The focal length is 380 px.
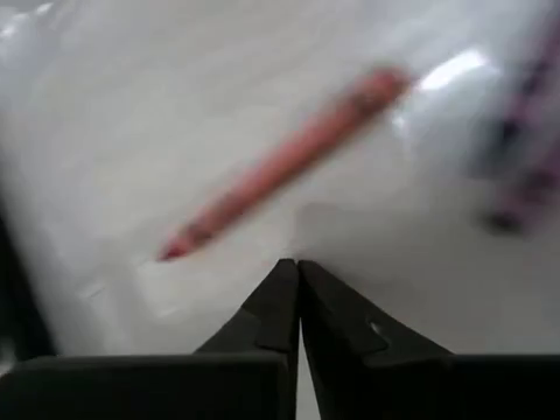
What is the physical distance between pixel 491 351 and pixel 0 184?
19.2 centimetres

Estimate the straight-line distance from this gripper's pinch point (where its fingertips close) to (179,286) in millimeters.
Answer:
45

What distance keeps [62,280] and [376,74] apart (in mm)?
145

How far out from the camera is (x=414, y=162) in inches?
3.59

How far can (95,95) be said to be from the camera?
13.3 centimetres

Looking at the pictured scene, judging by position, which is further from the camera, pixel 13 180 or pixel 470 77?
pixel 13 180

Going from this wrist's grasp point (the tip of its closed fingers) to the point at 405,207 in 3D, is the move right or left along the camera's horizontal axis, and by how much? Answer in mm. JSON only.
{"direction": "right", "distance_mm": 25}

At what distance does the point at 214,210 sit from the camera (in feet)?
0.387

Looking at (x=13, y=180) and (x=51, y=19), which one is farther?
(x=13, y=180)

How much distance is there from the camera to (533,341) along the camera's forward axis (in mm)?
85

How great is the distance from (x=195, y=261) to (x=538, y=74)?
103 mm

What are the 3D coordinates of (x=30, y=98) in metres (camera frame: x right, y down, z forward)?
(-0.101, -0.045, 0.149)

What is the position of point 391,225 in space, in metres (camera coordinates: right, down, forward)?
(0.028, 0.004, 0.096)

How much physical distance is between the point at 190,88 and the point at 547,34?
0.295ft

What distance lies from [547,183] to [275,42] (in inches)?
2.87

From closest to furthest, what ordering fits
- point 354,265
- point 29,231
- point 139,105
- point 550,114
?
point 550,114 < point 354,265 < point 139,105 < point 29,231

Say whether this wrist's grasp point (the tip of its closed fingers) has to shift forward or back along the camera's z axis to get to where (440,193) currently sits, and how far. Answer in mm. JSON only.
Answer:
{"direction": "back", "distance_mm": 20}

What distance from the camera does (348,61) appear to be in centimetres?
9.5

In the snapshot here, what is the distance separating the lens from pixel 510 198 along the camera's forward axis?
0.275ft

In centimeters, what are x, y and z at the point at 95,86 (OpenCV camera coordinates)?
(-6.7, -4.4, 13.3)

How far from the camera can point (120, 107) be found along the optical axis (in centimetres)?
12.9

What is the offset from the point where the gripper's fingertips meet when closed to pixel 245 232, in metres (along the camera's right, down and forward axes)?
(-0.016, -0.013, 0.004)

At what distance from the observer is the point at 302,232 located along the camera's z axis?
0.106m

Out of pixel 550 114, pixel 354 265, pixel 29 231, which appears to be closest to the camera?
pixel 550 114

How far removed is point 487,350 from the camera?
3.52 inches

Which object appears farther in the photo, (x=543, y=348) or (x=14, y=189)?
(x=14, y=189)
